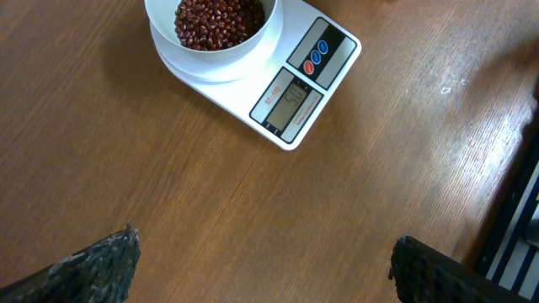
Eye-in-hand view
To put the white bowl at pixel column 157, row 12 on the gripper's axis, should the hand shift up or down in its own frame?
Up.

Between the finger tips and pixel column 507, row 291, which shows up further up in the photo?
The finger tips.

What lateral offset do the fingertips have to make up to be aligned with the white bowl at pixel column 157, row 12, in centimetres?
10.3 centimetres to the left.

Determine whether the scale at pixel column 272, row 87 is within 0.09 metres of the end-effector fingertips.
No.

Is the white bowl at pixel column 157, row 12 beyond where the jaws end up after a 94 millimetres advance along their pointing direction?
Yes.

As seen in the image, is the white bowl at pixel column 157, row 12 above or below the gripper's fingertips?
Above.

